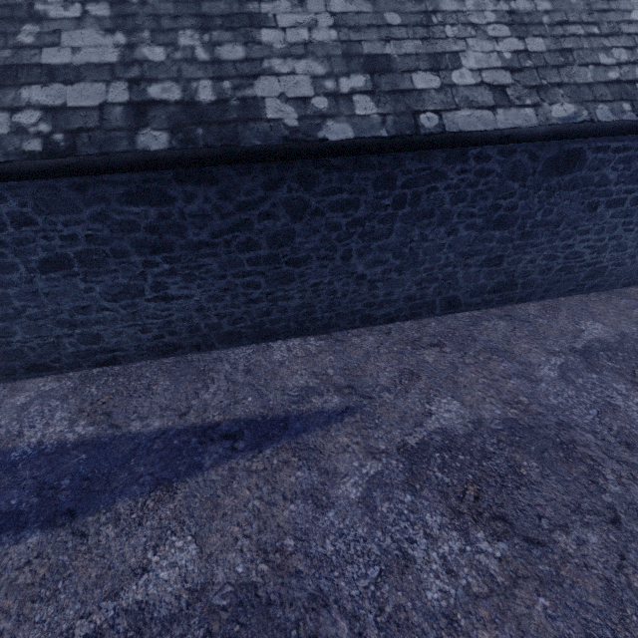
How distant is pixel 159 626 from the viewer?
2.49 meters

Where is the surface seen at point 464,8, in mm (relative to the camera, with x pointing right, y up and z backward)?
(1984, 4247, -4363)

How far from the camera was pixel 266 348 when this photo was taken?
5.19 m

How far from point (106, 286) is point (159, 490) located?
8.85 ft

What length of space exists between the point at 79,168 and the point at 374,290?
4.02m

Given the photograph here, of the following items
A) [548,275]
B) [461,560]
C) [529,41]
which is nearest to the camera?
[461,560]

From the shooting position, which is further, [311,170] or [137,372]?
[137,372]

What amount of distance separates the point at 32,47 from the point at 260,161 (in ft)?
9.13

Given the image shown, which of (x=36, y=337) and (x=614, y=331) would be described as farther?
(x=614, y=331)

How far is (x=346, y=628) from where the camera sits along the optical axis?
244cm

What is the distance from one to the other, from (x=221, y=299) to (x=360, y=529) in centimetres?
338

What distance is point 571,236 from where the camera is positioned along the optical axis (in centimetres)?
534

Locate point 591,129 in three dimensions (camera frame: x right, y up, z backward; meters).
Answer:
(3.58, 2.49, -4.18)

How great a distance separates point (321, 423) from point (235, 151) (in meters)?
3.32

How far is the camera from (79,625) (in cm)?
251

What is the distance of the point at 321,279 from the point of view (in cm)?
486

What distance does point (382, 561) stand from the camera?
2.77m

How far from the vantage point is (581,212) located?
5.11 meters

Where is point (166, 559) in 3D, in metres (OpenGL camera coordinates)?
(-1.36, -2.15, -2.85)

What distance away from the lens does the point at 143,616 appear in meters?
2.54

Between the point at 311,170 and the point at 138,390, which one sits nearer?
the point at 311,170

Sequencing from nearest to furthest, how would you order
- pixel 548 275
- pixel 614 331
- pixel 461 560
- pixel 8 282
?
pixel 461 560 → pixel 8 282 → pixel 614 331 → pixel 548 275

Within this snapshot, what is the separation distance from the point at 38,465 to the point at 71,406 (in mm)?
864
